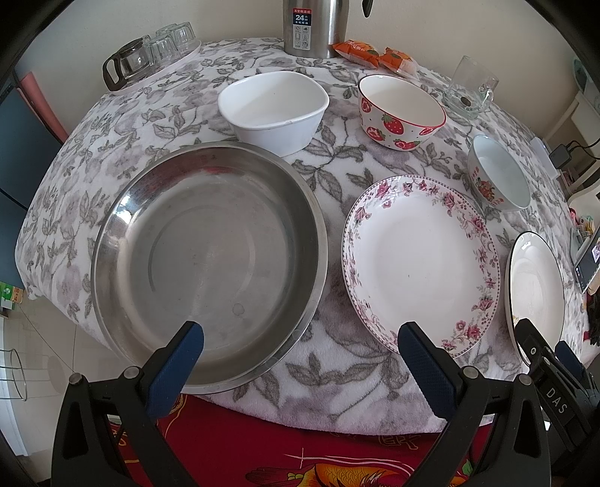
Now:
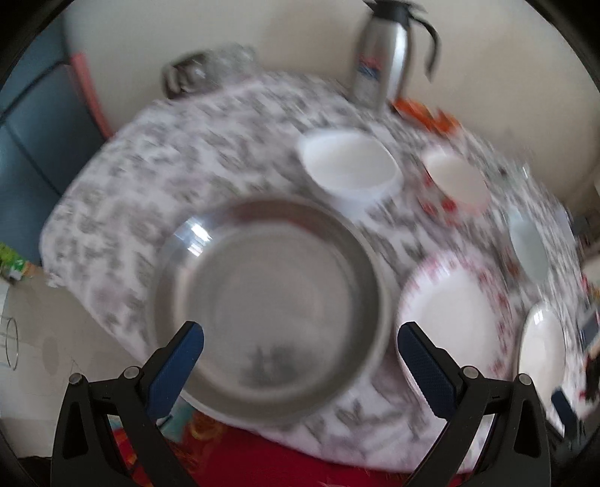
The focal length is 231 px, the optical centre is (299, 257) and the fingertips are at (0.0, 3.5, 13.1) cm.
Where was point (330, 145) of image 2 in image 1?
[252, 87]
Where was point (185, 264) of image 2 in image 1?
[122, 234]
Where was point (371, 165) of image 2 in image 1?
[298, 98]
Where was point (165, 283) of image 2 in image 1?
[108, 258]
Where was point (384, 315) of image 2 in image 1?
[322, 244]
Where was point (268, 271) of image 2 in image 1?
[198, 223]
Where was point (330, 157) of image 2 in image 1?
[253, 99]
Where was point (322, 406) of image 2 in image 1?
[268, 362]
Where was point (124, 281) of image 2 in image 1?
[79, 268]
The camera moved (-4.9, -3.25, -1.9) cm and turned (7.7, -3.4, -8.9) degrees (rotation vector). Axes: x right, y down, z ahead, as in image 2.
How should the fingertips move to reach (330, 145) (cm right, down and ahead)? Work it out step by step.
Same point in image 1: (252, 87)
Lens distortion: too large to triangulate
Depth ≈ 26.6 cm
Right of the camera ≈ 4.0 cm
Down from the camera ≈ -14.3 cm
Offset = (right, down, depth) - fingertips = (4.0, -14.3, 26.6) - (0.0, 3.5, 13.1) = (4.0, -17.8, 13.5) cm
Would the fingertips close on that exact spot? no
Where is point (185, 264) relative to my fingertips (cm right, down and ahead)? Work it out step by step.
Same point in image 1: (122, 234)
Lens distortion: too large to triangulate
Depth ≈ 23.5 cm
Right of the camera ≈ -12.6 cm
Down from the camera ≈ 0.7 cm
Offset = (right, down, depth) - fingertips = (-12.6, 0.7, 23.5) - (0.0, 3.5, 13.1) = (-12.6, -2.8, 10.4) cm
Would the fingertips close on that exact spot? no
